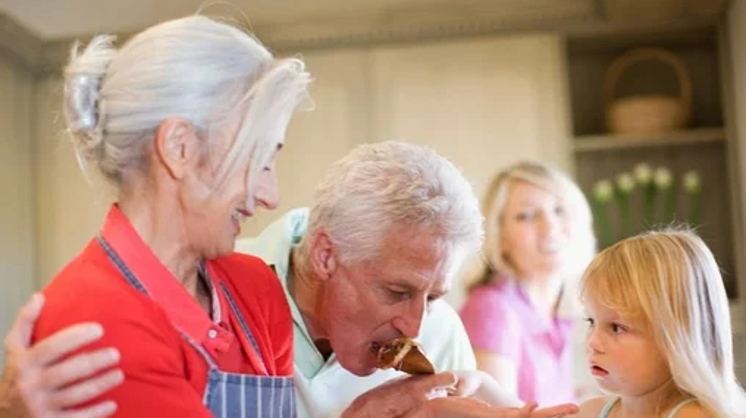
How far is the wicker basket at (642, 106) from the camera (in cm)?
276.2
